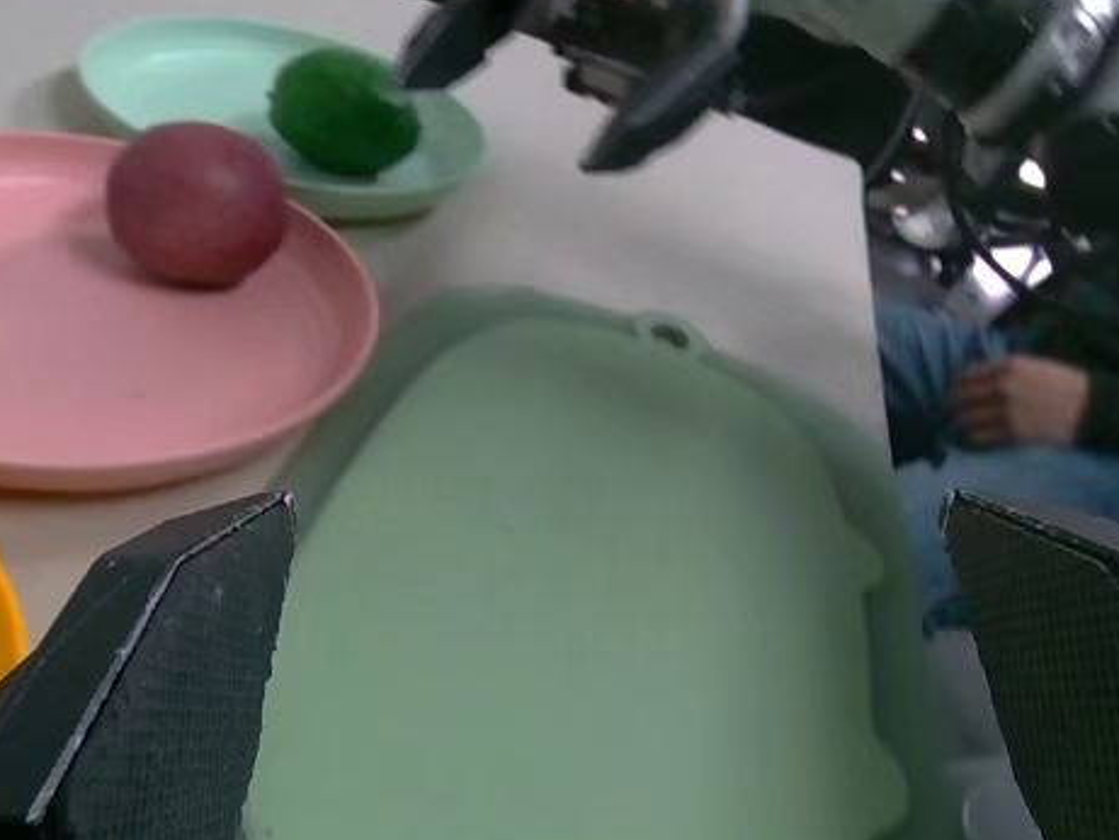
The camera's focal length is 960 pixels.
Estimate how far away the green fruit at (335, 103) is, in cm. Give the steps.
True span ~ 6.0 cm
Edges: (300, 57), (384, 167)
Span in pixels = sqrt((384 - 300)**2 + (167 - 57)**2) = 138 px
Distance from the camera = focal length * true span / span in pixels = 960 * 6.0 / 138 = 41.7 cm
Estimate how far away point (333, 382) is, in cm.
30.1
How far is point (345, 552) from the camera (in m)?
0.27
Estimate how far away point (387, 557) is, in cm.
27.4
